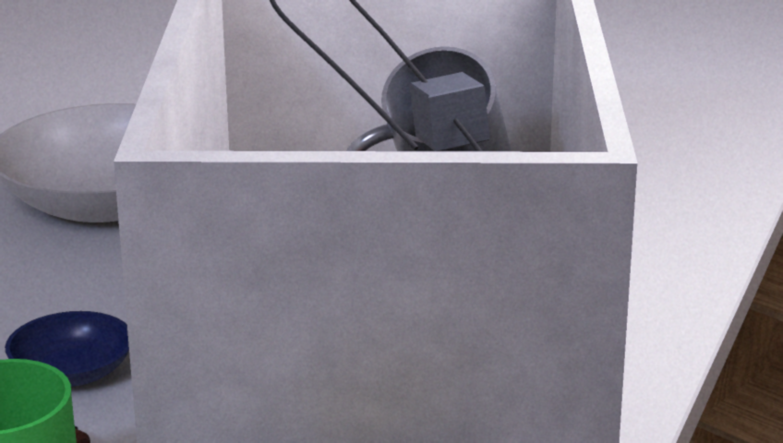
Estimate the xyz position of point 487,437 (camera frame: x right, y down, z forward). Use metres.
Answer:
(0.051, 0.116, 0.923)

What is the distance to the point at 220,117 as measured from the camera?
119.6 cm

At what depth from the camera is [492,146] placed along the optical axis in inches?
43.31

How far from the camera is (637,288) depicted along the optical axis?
119.6cm

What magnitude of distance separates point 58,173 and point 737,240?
0.526 meters

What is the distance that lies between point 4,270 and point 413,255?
451 millimetres

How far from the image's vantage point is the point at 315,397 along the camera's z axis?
0.914m

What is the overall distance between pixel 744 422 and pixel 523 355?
1.398 m

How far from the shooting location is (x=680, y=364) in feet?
3.622

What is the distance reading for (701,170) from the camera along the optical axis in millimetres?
1373

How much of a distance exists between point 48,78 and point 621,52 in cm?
53.1

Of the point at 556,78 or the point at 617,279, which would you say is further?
the point at 556,78

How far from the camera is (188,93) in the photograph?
1.033 metres

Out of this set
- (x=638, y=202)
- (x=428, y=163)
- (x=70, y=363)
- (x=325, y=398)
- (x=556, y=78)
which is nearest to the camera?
(x=428, y=163)

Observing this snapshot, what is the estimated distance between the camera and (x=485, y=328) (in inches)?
35.19

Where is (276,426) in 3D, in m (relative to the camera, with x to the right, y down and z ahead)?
(-0.062, 0.110, 0.923)

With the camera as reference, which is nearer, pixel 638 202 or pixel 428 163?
pixel 428 163

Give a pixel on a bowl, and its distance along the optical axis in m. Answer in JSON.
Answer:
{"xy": [73, 343], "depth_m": 1.120}
